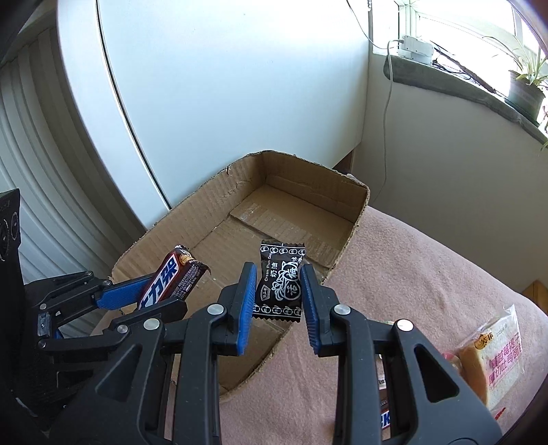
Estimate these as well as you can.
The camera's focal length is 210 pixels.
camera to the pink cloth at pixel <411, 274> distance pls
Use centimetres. about 19.9 centimetres
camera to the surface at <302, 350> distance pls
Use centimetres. about 16.6 centimetres
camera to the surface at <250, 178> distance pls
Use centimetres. about 29.8 centimetres
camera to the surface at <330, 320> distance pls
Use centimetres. about 7.4 centimetres
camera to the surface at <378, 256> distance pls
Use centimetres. about 22.5 centimetres
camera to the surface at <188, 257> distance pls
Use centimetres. about 13.3 centimetres
